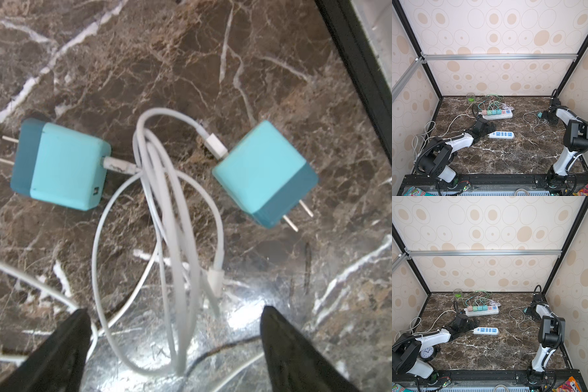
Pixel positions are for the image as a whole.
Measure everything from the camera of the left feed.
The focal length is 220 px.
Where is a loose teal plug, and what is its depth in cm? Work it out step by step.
Pixel: (62, 166)
Endpoints: (50, 202), (69, 129)
Size in pixels = sqrt((69 - 50)^2 + (202 - 129)^2) = 75 px
Real size: about 4.1 cm
Distance = focal length * real size / size in pixels = 220 * 4.1 / 75 = 12.0 cm
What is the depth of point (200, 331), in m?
0.155
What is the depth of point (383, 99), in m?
0.189
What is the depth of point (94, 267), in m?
0.148
